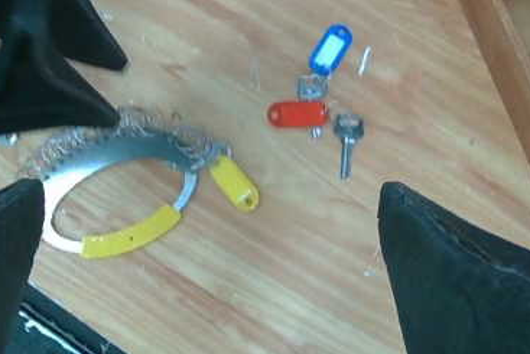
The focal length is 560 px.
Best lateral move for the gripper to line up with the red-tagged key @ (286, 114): right.
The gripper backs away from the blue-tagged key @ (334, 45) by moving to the left.
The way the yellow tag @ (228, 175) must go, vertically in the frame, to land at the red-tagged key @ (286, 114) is up.
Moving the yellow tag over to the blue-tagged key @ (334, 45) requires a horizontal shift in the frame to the right.
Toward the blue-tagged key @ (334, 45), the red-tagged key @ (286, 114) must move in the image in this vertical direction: up.
